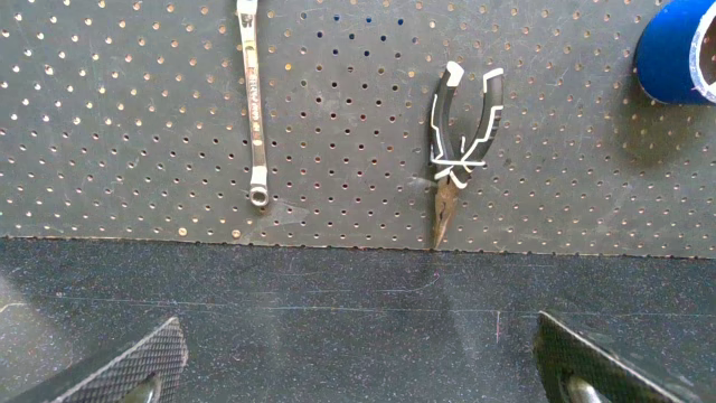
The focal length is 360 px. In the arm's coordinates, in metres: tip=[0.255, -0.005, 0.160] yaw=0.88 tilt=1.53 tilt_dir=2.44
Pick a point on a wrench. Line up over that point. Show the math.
Wrench: at (254, 106)
Where the gripper would land: below the image
Offset right in the image ≈ -0.094 m
Offset up in the image ≈ 0.227 m
Image right, in the arm's axes = (cos(yaw), sin(yaw)) = (cos(0.88), sin(0.88)) = (0.637, 0.771)
Image up, in the arm's axes = (-sin(yaw), cos(yaw)) = (-0.771, 0.637)
Move = offset right × image right + offset up × image up = -0.094 × (0.637, 0.771) + 0.227 × (-0.771, 0.637) = (-0.235, 0.072) m
Target = tip + move = (0.255, -0.005) + (-0.235, 0.072) = (0.020, 0.067) m
Length of the move = √((-0.235)² + 0.072²) = 0.246 m
Lined up before moving (within 0.02 m)? 0.246 ≥ 0.02, so no
